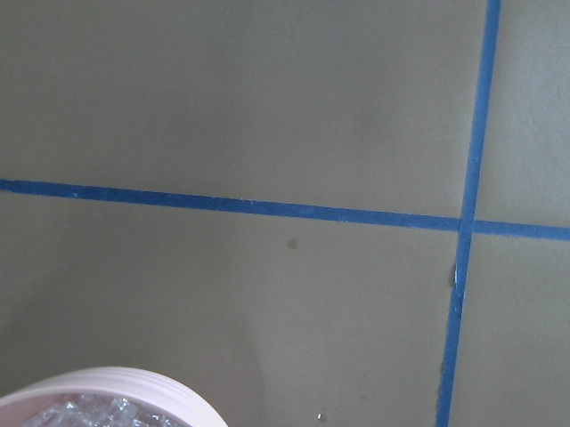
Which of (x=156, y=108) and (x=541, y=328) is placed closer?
(x=156, y=108)

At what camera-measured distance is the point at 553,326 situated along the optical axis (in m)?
0.321

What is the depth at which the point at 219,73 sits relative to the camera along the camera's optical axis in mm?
300

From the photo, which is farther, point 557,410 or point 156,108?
point 557,410

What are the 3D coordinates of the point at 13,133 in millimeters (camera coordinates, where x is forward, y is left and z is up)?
(297, 197, 57)

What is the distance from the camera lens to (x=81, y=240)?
30.3 cm

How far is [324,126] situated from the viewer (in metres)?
0.304

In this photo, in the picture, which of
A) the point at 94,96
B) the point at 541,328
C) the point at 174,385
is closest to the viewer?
the point at 174,385

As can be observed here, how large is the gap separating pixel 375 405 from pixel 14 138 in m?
0.335

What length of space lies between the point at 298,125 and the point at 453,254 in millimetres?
153

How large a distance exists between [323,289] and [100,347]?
0.173 meters

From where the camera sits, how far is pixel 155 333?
309 millimetres

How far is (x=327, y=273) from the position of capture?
311mm

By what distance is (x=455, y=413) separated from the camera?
322mm

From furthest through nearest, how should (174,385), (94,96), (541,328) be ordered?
(541,328) > (94,96) > (174,385)

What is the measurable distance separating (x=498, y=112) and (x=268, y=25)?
0.182 m

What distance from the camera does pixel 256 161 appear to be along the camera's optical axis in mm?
304

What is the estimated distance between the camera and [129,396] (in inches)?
8.36

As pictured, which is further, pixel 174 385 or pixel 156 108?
pixel 156 108

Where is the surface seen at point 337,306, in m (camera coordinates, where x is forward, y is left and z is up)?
(0.313, -0.039, -0.072)

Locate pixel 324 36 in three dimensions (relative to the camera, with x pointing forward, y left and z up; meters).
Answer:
(0.300, -0.028, 0.129)

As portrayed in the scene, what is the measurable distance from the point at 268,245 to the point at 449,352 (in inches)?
6.42

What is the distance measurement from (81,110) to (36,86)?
0.119 feet
